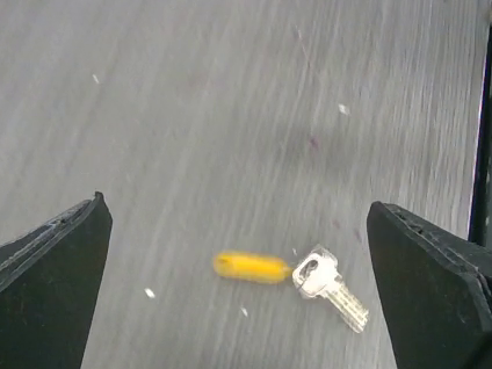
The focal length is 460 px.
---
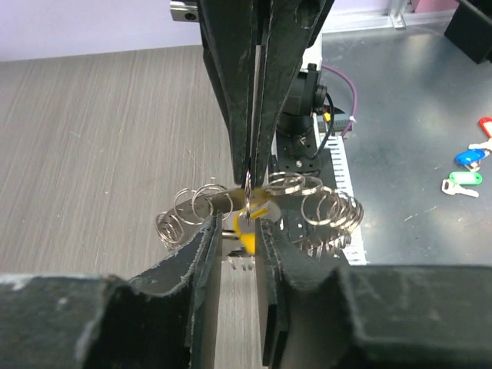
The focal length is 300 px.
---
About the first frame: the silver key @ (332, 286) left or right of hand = right
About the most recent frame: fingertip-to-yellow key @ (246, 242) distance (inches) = 0.6
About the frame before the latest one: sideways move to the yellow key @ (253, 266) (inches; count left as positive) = -0.2
